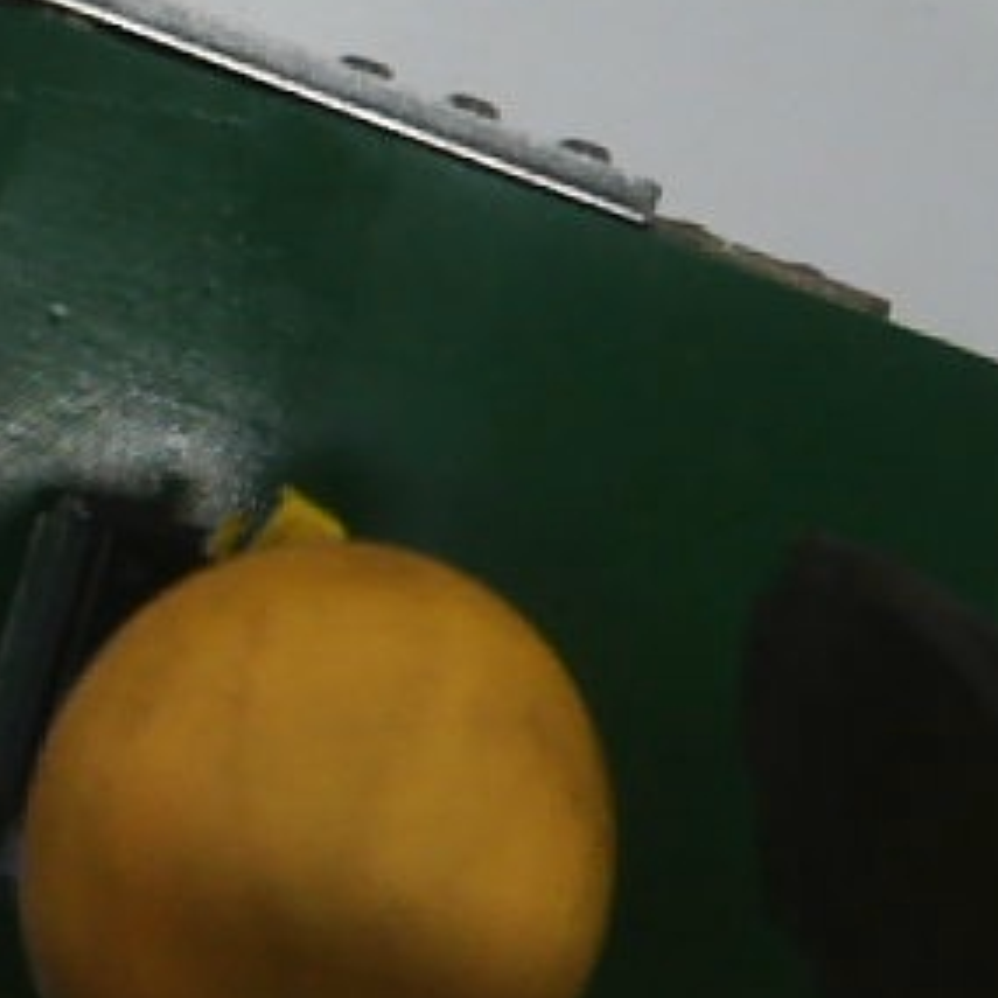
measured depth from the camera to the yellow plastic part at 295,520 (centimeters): 18
